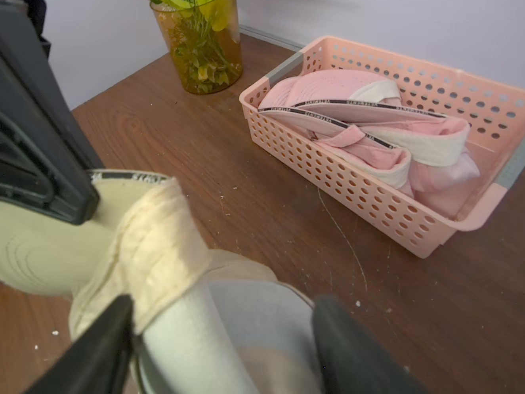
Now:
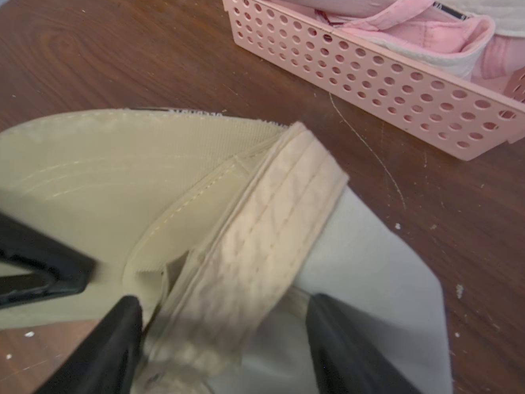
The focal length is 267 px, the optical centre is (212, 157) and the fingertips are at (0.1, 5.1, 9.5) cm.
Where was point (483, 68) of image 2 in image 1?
[422, 184]
